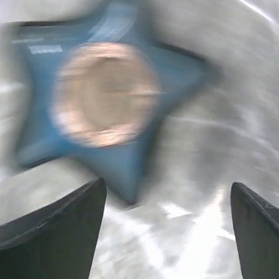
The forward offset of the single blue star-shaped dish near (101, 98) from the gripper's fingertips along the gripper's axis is 15.1 centimeters.
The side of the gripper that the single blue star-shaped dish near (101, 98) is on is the left.
